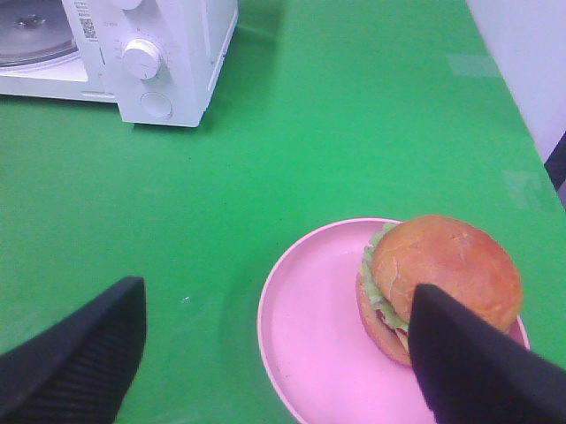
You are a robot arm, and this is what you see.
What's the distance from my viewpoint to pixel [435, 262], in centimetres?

The depth is 29.7 centimetres.

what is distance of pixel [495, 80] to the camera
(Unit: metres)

Maybe 0.620 metres.

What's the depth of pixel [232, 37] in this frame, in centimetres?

67.6 centimetres or so.

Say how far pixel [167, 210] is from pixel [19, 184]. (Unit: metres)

It comes to 0.166 metres.

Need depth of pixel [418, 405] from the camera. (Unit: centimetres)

About 33.9 centimetres from the camera.

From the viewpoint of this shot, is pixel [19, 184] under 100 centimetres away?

yes

